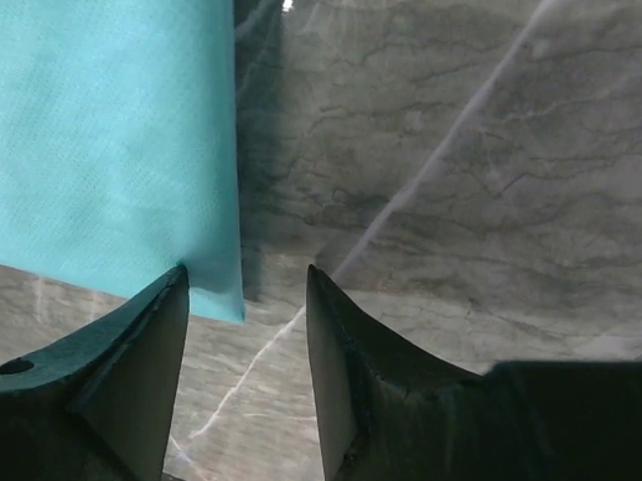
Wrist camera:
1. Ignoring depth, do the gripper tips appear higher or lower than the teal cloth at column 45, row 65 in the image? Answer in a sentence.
The gripper tips are lower in the image.
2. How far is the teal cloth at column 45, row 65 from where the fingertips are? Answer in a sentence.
Distance from the claw tips to the teal cloth is estimated at 0.079 m.
